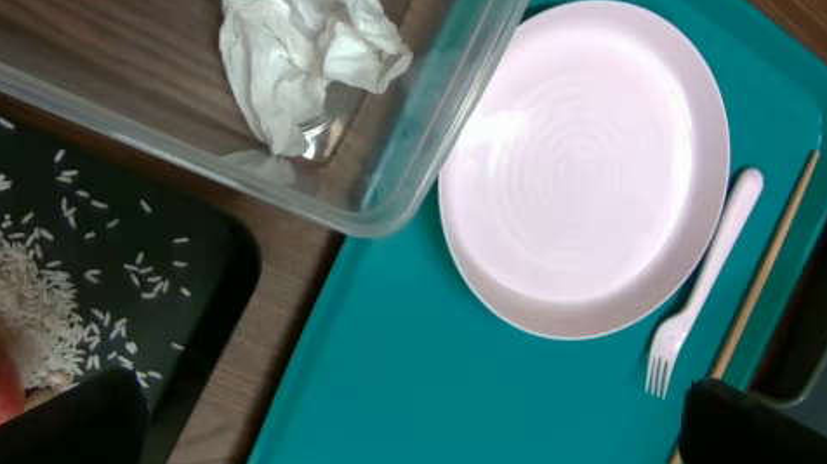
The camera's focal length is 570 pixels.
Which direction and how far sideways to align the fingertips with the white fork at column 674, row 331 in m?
right by 0.168

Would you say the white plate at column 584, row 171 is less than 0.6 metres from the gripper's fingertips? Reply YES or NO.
YES

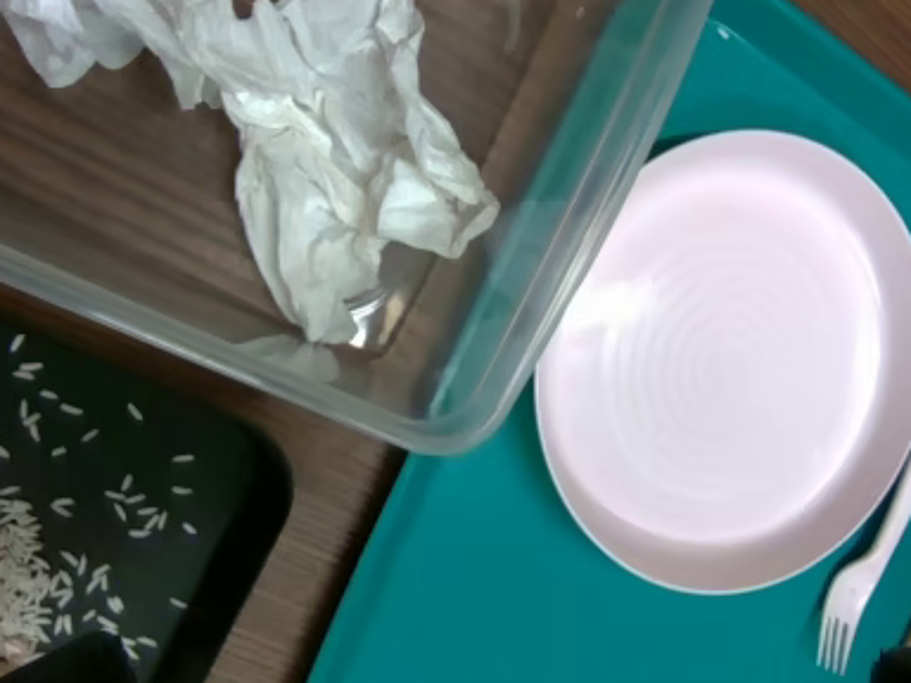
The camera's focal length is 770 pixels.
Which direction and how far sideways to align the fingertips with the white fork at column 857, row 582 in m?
right by 0.168

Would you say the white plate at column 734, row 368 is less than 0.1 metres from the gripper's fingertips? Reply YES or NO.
NO

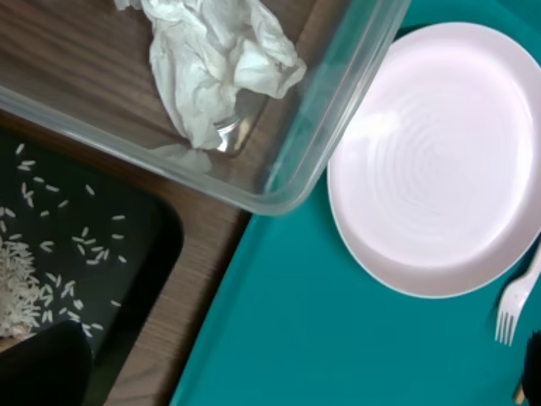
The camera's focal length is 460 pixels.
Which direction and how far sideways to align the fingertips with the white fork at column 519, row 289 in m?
right by 0.168

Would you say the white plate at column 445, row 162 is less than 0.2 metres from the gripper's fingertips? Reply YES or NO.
NO

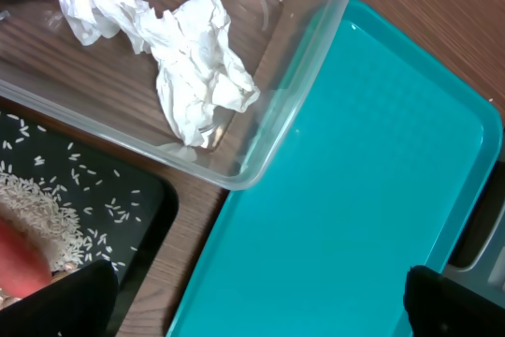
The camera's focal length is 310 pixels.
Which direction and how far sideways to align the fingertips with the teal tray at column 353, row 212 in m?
right by 0.104

